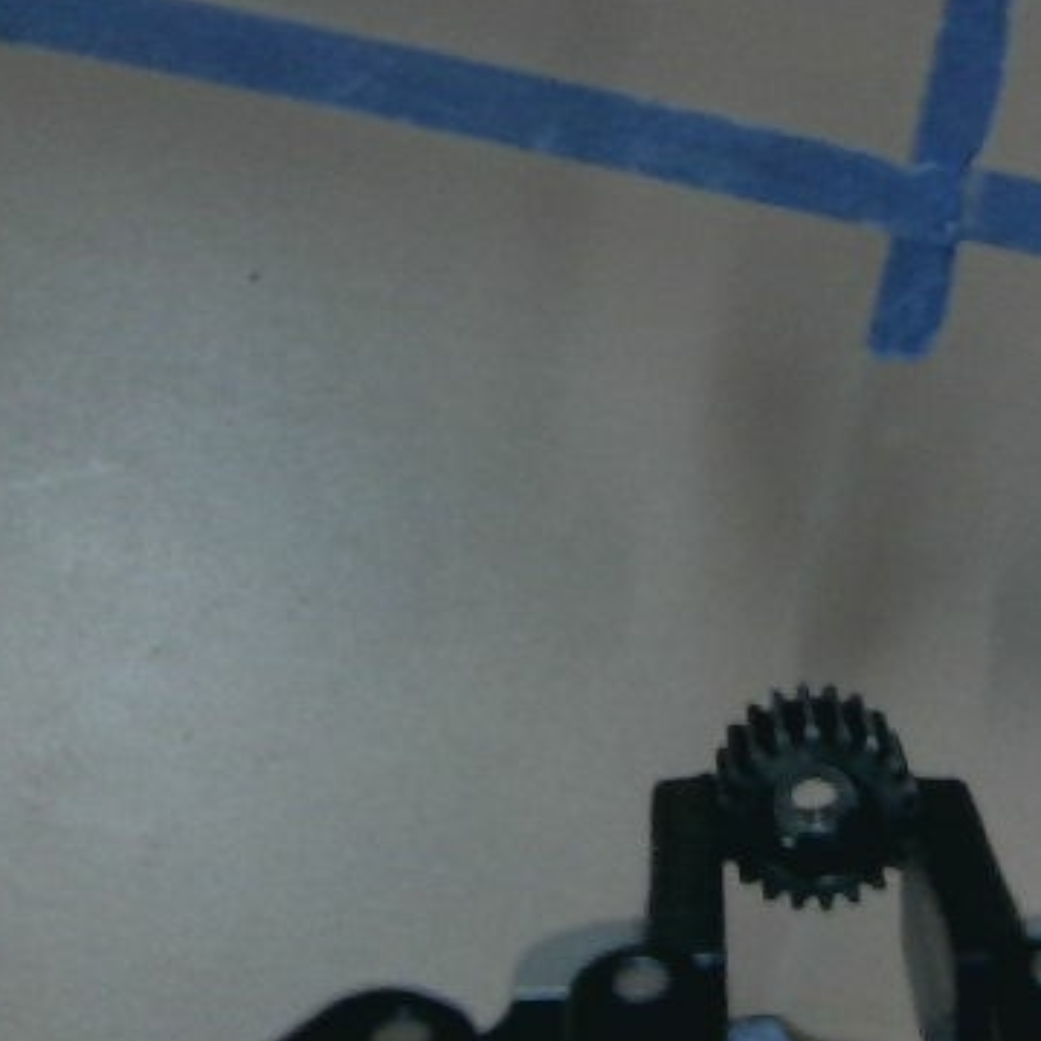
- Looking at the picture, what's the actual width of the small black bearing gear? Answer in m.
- 0.02 metres
